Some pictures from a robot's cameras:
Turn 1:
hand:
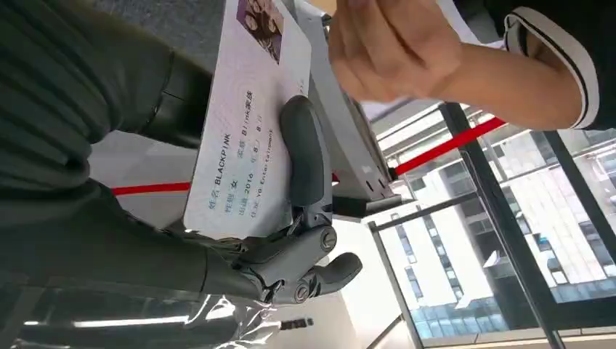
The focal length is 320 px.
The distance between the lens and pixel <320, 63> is 1.47 m.
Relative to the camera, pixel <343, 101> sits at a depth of 1.51 m.
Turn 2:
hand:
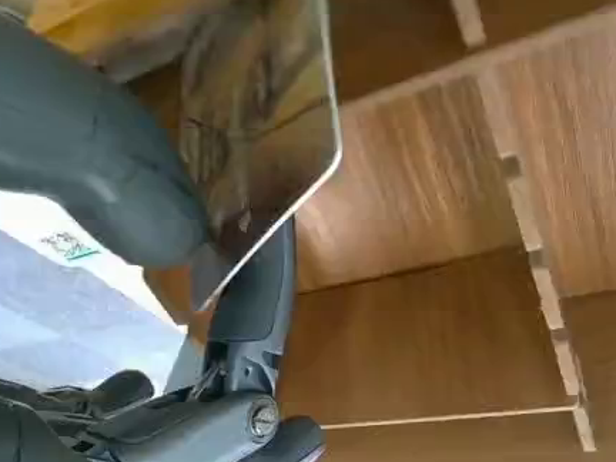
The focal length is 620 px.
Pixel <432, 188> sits 0.22 m from the camera.
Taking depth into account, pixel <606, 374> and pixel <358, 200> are 0.10 m apart.
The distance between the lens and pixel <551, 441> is 0.22 m.
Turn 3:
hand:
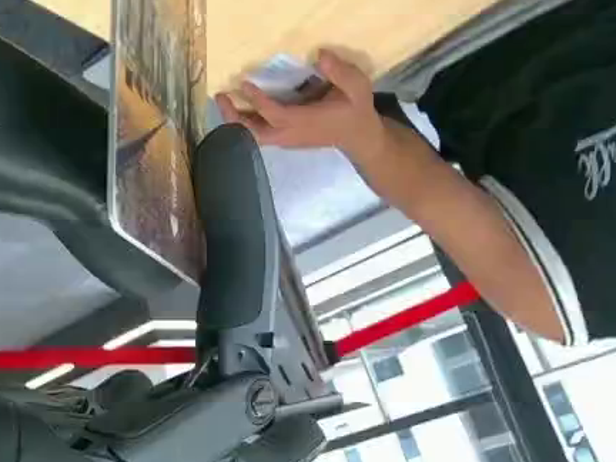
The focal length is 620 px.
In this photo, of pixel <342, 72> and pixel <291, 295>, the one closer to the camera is pixel <342, 72>.
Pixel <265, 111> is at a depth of 0.59 m.
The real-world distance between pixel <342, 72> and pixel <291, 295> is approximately 1.23 m.
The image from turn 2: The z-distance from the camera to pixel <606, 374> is 0.22 m.
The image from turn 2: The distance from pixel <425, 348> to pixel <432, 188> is 0.06 m.
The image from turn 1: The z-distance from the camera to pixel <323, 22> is 1.70 m.
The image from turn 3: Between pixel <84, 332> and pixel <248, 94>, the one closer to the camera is pixel <248, 94>.
